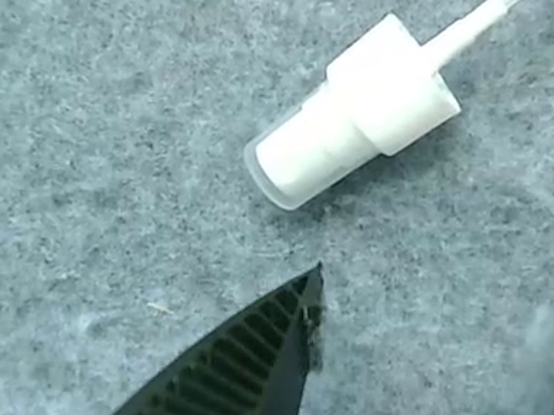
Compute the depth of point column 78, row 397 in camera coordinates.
Roughly 16.1 centimeters from the viewpoint.
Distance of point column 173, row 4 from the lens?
It's 14.2 centimeters away.
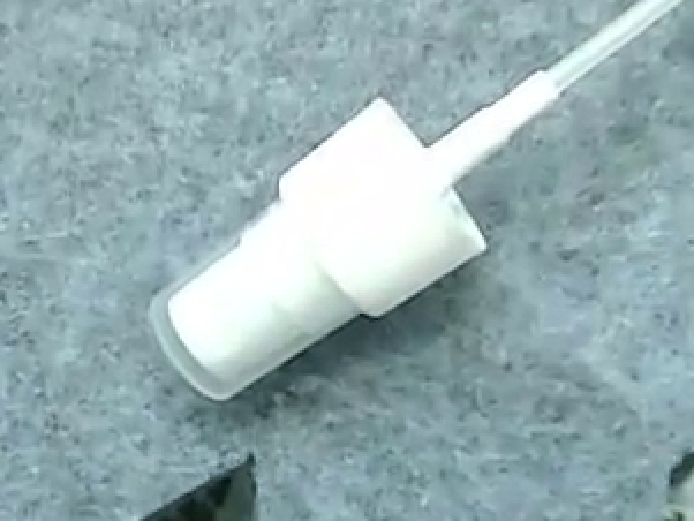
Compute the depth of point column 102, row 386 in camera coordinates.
Roughly 14.7 centimeters from the viewpoint.
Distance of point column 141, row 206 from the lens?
It's 14.6 centimeters away.
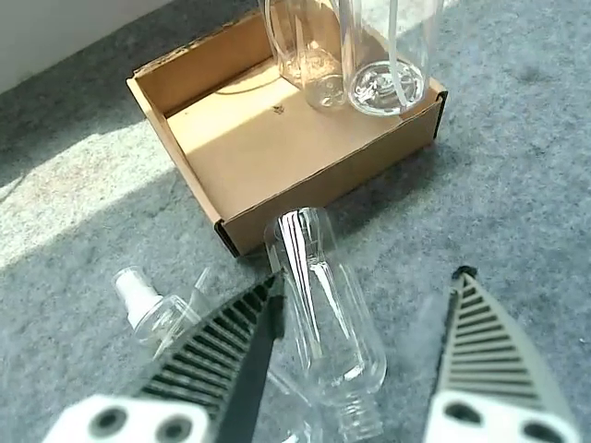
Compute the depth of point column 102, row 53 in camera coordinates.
Roughly 37.9 centimeters from the viewpoint.
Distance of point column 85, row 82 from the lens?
It's 36.2 centimeters away.
